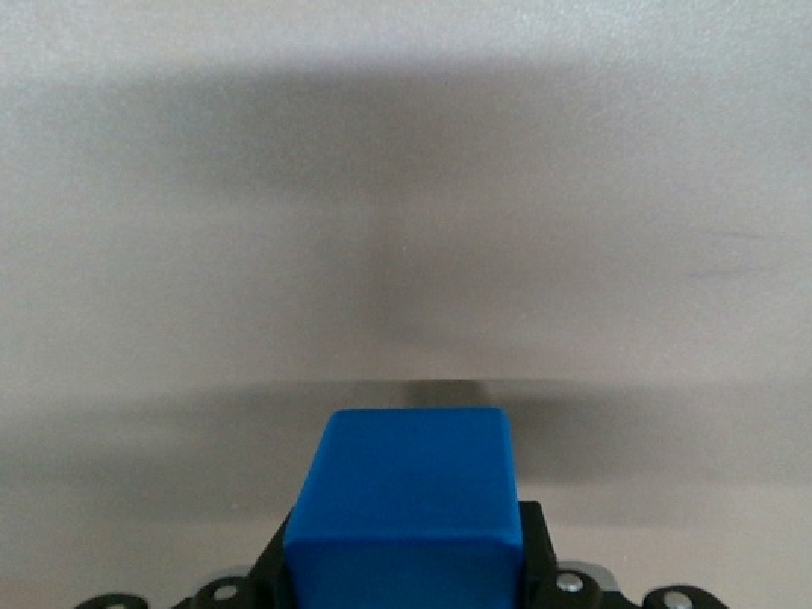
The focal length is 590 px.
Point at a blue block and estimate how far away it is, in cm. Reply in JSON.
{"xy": [405, 552], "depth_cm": 11.9}
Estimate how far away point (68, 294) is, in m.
0.177
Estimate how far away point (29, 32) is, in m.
0.148
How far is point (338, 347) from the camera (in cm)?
17.7
